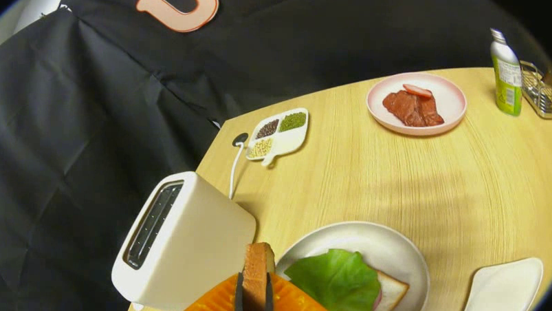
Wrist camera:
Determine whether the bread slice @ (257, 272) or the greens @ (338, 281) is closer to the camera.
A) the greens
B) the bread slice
B
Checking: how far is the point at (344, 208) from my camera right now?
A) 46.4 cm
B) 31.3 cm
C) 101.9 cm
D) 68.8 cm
B
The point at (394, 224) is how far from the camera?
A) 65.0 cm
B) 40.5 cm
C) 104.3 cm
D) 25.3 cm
D
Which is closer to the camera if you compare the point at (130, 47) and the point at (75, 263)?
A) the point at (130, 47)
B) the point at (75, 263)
B
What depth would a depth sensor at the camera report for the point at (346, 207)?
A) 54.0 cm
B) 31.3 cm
B
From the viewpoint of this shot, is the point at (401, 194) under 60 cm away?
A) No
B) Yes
B
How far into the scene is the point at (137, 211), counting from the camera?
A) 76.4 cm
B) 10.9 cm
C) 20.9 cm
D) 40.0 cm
A
